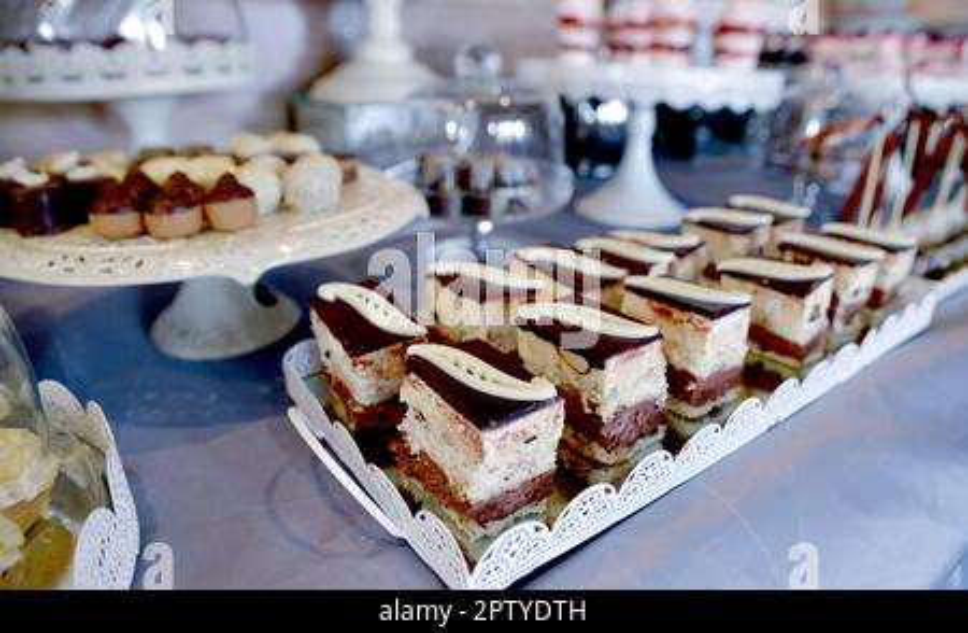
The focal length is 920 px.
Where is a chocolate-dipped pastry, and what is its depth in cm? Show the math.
Position in the image: (175, 209)
Opposite edges: (158, 237), (194, 184)
Size in the image = sqrt((194 - 158)^2 + (237 - 184)^2) = 64 px
Actual size: about 4.1 cm
Depth = focal length * actual size / size in the image = 920 * 4.1 / 64 = 58.9 cm
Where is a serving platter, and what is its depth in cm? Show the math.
Position in the image: (592, 500)
Opposite edges: (366, 507), (928, 326)
Size in the image = sqrt((928 - 366)^2 + (507 - 326)^2) = 590 px
Actual size: about 32.8 cm
Depth = focal length * actual size / size in the image = 920 * 32.8 / 590 = 51.1 cm
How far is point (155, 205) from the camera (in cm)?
57.5
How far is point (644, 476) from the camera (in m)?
0.50
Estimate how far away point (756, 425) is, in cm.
57.1
